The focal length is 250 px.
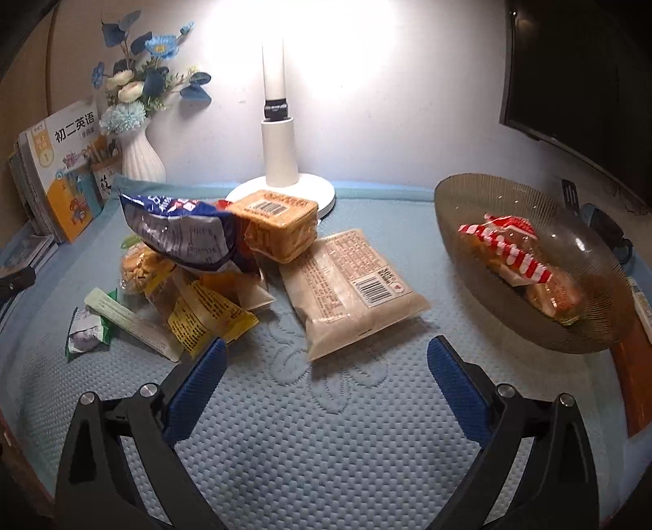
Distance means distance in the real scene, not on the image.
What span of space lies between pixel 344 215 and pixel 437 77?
0.894ft

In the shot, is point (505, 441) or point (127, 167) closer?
point (505, 441)

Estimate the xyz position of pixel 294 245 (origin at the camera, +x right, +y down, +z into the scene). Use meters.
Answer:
(-0.025, -0.018, 0.197)

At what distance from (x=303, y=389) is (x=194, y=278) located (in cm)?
10.8

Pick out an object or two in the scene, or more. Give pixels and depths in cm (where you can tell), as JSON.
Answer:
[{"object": "blue mat", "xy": [285, 408], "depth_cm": 13.8}, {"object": "glass bowl", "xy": [490, 289]}, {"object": "beige packet", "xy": [351, 290], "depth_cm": 18.1}, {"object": "round cookie pack", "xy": [139, 265], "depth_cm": 18.9}]

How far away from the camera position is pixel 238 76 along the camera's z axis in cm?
30.4

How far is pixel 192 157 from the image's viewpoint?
400 mm

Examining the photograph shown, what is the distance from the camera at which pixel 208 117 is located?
0.351 metres

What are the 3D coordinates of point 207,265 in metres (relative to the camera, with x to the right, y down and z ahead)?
(-0.075, -0.002, 0.147)

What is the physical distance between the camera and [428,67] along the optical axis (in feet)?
0.878

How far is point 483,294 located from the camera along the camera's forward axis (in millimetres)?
163

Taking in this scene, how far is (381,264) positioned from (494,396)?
146mm

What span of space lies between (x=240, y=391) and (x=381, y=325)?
10.4 cm

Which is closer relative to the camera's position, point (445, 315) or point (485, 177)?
point (445, 315)

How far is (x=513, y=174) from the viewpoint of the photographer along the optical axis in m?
0.347

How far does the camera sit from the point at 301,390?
148mm

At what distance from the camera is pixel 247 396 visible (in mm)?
143

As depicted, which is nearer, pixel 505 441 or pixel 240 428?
pixel 505 441
